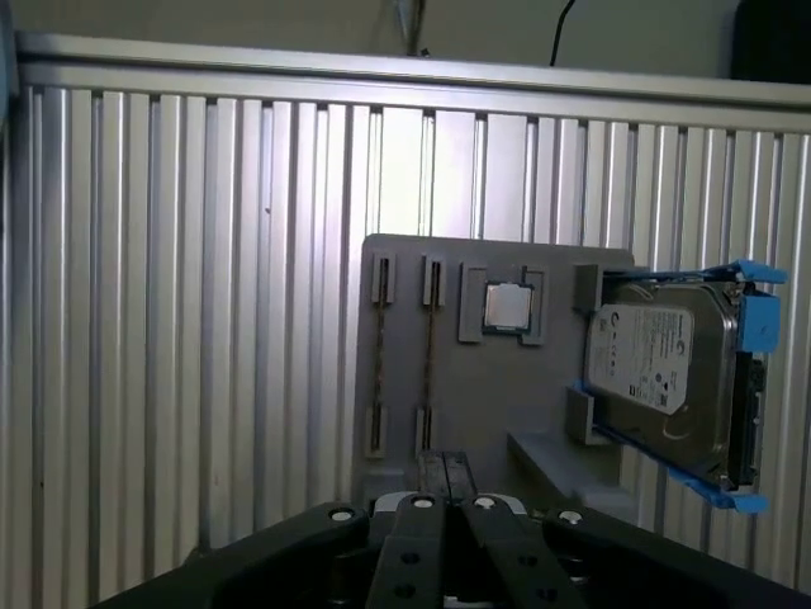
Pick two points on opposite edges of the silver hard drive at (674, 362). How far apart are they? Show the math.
Actual span ~ 9.8 cm
Edge pixels: (666, 461), (681, 282)
Span in the image = sqrt((681 - 666)**2 + (461 - 282)**2) = 180 px
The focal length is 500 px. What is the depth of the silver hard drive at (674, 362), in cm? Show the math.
Distance from the camera = focal length * actual span / span in the image = 500 * 9.8 / 180 = 27.2 cm
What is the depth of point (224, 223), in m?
0.364
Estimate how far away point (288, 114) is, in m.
0.363
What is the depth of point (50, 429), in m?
0.361
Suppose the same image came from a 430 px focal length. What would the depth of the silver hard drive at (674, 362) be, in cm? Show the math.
Distance from the camera = focal length * actual span / span in the image = 430 * 9.8 / 180 = 23.4 cm
